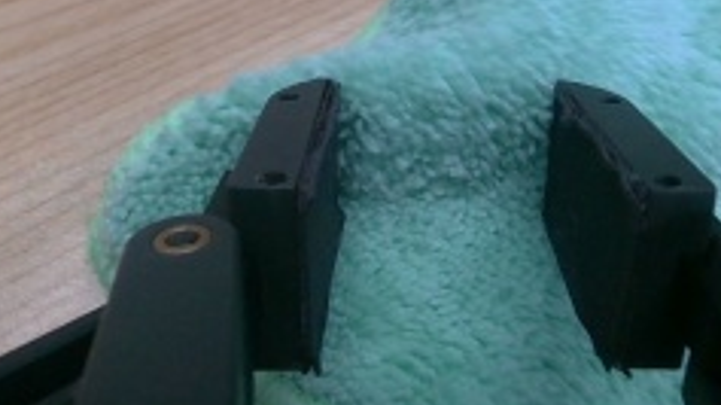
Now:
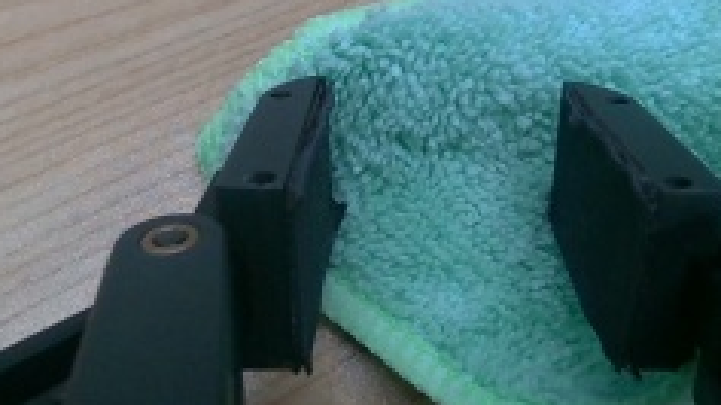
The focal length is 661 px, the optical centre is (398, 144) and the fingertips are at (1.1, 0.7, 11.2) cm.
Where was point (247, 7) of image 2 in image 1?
[59, 51]
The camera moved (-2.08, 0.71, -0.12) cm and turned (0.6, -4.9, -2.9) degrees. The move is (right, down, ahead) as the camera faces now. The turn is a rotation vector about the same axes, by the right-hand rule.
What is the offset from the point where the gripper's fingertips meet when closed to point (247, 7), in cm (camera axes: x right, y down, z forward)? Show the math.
In image 1: (59, 51)
Lens distortion: small
Corrected for the turn = (59, 51) rotated by (-0.6, 4.9, 2.9) degrees = (133, 47)
Disparity in x = 133 - 247 = -114 px
Pixels from centre = 133 - 398 = -265 px
Depth = (focal length · move right - pixels from centre · move ahead) / disparity = (661 · (-2.08) - (-265) · (-0.12)) / (-114) = (-1374.88 - 31.8) / (-114) = -1406.68 / (-114) = 12.3 cm
Right of the camera = (x - centre x) · depth / focal length = (247 - 398) · 12.3 / 661 = -2.8 cm
Down from the camera = (y - centre y) · depth / focal length = (7 - 144) · 12.3 / 661 = -2.5 cm
From the fingertips = (right, down, depth) - fingertips = (-2.8, -2.5, 12.3) - (1.1, 0.7, 11.2) = (-3.9, -3.2, 1.1) cm
Would the fingertips close on that exact spot? no
